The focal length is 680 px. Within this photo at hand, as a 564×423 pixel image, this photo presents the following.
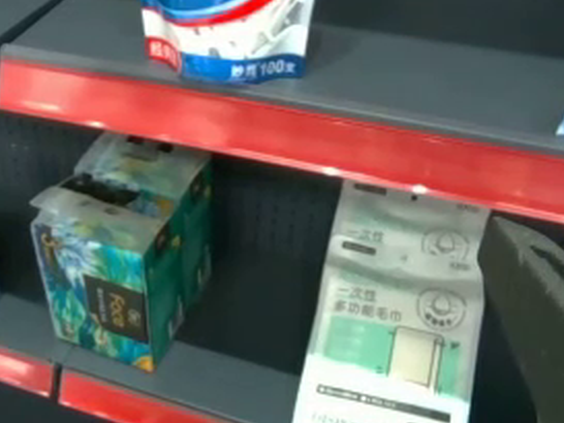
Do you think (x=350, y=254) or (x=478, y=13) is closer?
(x=478, y=13)

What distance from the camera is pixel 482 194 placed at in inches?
18.38

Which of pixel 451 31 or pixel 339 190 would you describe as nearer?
pixel 451 31

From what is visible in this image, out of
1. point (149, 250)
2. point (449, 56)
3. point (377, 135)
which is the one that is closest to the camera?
point (377, 135)

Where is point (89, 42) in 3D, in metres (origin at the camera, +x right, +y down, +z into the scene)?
(-0.148, -0.130, 0.516)

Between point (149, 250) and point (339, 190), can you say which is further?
point (339, 190)

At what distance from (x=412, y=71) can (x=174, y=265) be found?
12.82 inches

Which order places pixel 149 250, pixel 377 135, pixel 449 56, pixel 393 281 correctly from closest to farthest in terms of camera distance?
1. pixel 377 135
2. pixel 449 56
3. pixel 149 250
4. pixel 393 281

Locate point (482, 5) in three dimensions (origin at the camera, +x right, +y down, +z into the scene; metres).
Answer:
(0.166, -0.175, 0.631)

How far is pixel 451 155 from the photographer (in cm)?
46.6

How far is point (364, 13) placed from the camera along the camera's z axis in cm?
60.3

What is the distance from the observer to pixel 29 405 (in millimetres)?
1036

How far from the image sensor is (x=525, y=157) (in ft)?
1.51

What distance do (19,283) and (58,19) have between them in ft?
1.26

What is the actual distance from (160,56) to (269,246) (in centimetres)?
42.2

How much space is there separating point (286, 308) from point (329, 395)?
0.517 ft

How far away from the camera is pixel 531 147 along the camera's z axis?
0.46m

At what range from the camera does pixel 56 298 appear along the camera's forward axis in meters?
0.70

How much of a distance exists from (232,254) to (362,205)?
0.19 m

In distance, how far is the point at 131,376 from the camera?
723 millimetres

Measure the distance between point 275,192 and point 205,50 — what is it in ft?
1.24

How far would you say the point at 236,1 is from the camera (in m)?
0.46

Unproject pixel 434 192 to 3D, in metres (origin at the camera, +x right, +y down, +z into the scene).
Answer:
(0.097, -0.011, 0.471)
